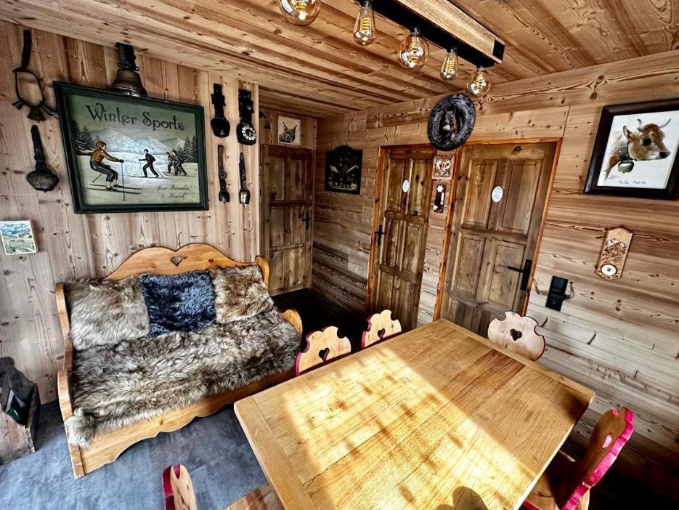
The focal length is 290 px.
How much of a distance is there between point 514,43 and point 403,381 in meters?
1.83

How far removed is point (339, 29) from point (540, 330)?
231 cm

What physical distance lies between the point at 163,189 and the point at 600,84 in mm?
3053

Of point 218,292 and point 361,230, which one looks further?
point 361,230

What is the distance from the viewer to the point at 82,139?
78.8 inches

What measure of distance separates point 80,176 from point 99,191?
130 mm

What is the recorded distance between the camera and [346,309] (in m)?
3.87

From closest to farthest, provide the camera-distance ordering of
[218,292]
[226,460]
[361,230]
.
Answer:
1. [226,460]
2. [218,292]
3. [361,230]

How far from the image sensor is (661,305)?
5.22 ft

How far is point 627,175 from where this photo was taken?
1.62 metres

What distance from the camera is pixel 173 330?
2244 mm

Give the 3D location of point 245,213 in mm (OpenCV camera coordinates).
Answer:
(-888, -401, 2831)

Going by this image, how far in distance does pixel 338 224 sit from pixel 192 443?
267 cm

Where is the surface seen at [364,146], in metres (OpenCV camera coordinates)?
(0.29, -1.23, 3.29)

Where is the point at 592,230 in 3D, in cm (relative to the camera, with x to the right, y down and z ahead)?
(158, -15, 179)

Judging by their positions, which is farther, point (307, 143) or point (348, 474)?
point (307, 143)

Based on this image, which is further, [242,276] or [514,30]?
[242,276]

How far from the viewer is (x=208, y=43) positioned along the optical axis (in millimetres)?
1800

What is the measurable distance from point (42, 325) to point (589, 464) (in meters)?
3.18

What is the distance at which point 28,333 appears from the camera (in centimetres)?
208

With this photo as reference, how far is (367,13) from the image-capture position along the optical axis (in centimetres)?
86

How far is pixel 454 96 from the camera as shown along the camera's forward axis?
235cm

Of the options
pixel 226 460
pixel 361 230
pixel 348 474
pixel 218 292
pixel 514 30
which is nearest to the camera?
pixel 348 474
